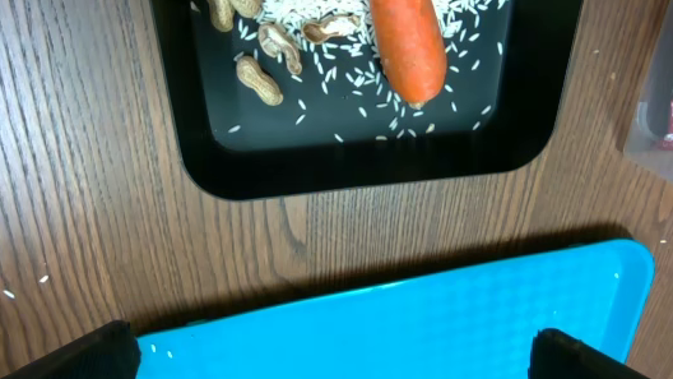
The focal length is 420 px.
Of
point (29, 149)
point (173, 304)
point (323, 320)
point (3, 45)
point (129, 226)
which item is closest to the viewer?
point (3, 45)

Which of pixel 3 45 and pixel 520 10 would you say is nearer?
pixel 3 45

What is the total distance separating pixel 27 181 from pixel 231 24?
13.5 centimetres

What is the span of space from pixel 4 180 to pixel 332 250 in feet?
0.60

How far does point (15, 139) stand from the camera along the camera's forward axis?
205 millimetres

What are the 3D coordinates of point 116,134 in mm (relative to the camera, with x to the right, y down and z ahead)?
(-114, -28, 213)

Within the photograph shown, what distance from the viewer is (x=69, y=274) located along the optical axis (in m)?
0.24

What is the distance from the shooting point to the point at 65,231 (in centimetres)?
23.0

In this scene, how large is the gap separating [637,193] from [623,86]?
0.09 m

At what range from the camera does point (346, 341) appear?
30.4 cm

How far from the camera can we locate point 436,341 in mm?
324

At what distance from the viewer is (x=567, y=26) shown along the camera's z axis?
0.647 feet

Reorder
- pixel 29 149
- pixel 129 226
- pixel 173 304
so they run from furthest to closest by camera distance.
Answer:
pixel 173 304 → pixel 129 226 → pixel 29 149

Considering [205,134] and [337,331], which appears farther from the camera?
[337,331]

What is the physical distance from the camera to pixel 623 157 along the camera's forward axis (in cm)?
28.4

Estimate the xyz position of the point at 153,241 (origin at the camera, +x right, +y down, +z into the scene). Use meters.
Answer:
(-0.108, 0.031, 0.243)

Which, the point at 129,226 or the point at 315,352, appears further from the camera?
the point at 315,352

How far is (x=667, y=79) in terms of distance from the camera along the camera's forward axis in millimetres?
248

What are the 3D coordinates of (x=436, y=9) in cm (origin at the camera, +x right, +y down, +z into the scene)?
(5.1, -9.2, 21.3)

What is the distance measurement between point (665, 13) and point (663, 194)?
0.14 m

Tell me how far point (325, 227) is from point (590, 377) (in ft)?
0.64

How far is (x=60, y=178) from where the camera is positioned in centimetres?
21.7

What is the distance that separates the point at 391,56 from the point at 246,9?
0.07 meters
